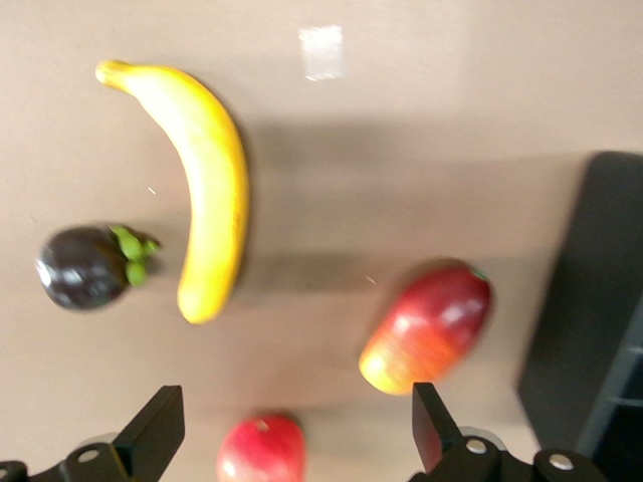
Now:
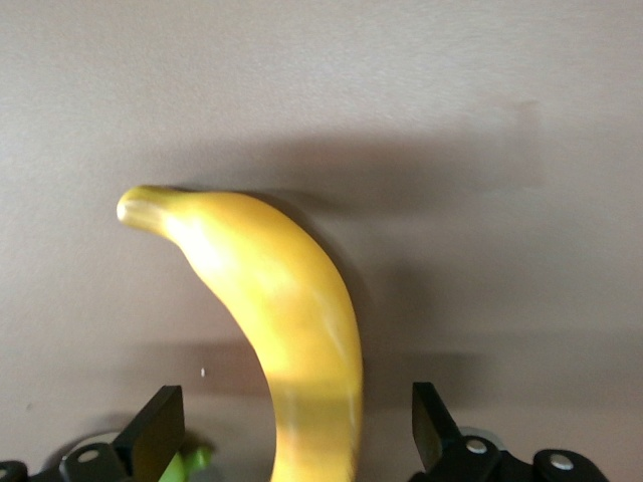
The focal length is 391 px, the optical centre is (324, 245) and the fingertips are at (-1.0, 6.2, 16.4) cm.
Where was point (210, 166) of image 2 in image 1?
[154, 52]
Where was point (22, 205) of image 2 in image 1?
[30, 73]
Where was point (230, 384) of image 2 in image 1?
[169, 200]
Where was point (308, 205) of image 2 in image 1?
[214, 80]
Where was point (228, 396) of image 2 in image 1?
[168, 207]
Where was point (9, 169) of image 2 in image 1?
[21, 47]
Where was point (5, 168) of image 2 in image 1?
[18, 46]
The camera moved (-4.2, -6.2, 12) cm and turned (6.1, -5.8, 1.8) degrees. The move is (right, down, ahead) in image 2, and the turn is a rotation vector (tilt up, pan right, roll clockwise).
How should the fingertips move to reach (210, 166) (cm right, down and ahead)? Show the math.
Match in image 1: (154, 52)
Lens distortion: small
Without the rotation = (154, 52) rotated by (-6.1, 5.8, -1.8) degrees = (201, 112)
Parallax in y = 112 − 166 = -54 px
Pixels from centre = 112 − 245 = -133 px
Depth = (focal length × move down − pixels from centre × move ahead) / parallax = (391 × (-6.2) − (-133) × 12) / (-54) = (-2424.2 − (-1596)) / (-54) = -828.2 / (-54) = 15.3 cm
Right of the camera = (x − centre x) × depth / focal length = (210 − 324) × 15.3 / 391 = -4.5 cm
Down from the camera = (y − centre y) × depth / focal length = (166 − 245) × 15.3 / 391 = -3.1 cm
From the fingertips = (right, down, depth) − fingertips = (-4.5, -3.1, 15.3) − (-1.0, 6.2, 16.4) = (-3.5, -9.3, -1.1) cm
If I closed now, would that point be between the fingertips? no
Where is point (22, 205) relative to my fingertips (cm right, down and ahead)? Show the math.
Match in image 1: (30, 73)
Lens distortion: small
Without the rotation = (30, 73) rotated by (-6.1, 5.8, -1.8) degrees = (93, 138)
Parallax in x = 93 − 22 = 71 px
Pixels from centre = 93 − 324 = -231 px
Depth = (focal length × move right − pixels from centre × move ahead) / parallax = (391 × (-4.2) − (-231) × 12) / 71 = (-1642.2 − (-2772)) / 71 = 1129.8 / 71 = 15.9 cm
Right of the camera = (x − centre x) × depth / focal length = (22 − 324) × 15.9 / 391 = -12.3 cm
Down from the camera = (y − centre y) × depth / focal length = (205 − 245) × 15.9 / 391 = -1.6 cm
From the fingertips = (right, down, depth) − fingertips = (-12.3, -1.6, 15.9) − (-1.0, 6.2, 16.4) = (-11.3, -7.8, -0.5) cm
If I closed now, would that point be between the fingertips? no
